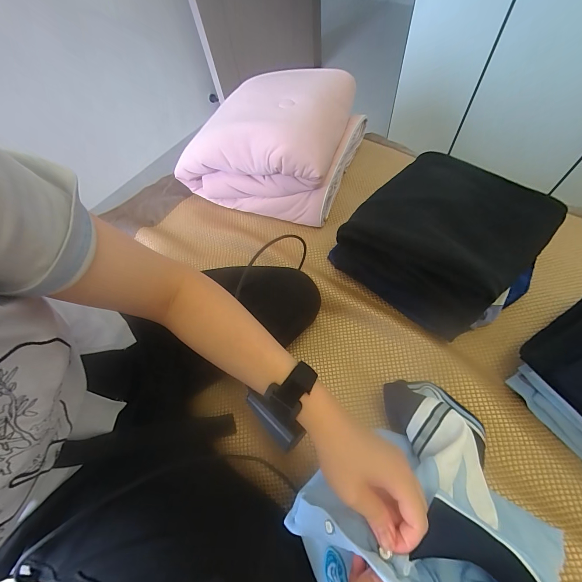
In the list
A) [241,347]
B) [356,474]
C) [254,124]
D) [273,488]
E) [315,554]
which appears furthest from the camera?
[254,124]

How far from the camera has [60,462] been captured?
296 millimetres

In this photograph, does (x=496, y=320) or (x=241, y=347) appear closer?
(x=241, y=347)

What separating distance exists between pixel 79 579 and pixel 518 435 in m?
0.583

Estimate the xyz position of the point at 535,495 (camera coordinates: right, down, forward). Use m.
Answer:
(0.339, 0.284, 0.395)

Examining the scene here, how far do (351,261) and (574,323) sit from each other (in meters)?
0.337

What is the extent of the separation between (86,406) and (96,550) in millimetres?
145

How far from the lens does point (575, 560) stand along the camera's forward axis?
1.170 feet

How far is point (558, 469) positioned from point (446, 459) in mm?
257

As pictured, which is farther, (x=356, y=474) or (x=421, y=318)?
(x=421, y=318)

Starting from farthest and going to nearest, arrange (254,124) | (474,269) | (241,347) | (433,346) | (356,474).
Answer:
1. (254,124)
2. (433,346)
3. (474,269)
4. (241,347)
5. (356,474)

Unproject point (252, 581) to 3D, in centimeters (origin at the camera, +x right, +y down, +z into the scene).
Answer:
(-4.0, 30.3, 29.7)

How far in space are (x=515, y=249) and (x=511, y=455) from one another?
11.93 inches

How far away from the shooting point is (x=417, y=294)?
0.478m

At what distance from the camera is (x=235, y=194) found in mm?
654

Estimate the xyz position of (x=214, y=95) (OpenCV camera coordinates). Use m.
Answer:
(-0.384, -0.985, 1.438)

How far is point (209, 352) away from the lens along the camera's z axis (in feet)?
0.965

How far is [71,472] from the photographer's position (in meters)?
0.311

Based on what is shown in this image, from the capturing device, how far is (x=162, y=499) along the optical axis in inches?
12.57

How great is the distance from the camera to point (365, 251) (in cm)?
50.1

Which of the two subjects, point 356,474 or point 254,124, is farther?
point 254,124

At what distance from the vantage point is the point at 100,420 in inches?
12.87

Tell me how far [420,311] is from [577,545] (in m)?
0.348
